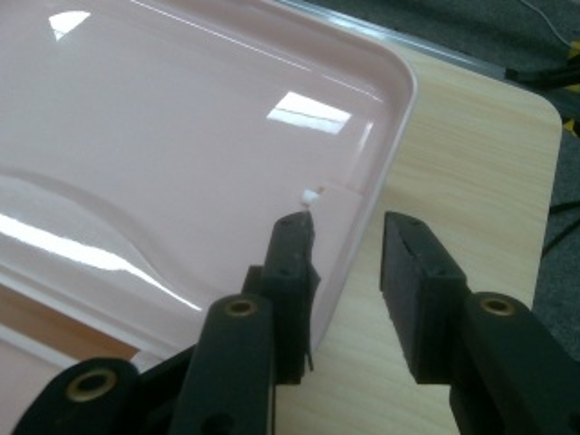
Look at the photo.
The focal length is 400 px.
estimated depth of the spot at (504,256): 25.2 centimeters
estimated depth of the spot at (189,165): 21.7 centimeters
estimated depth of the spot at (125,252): 20.3 centimeters
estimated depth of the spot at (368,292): 24.4 centimeters
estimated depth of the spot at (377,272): 24.8 centimeters
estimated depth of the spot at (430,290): 7.2 centimeters
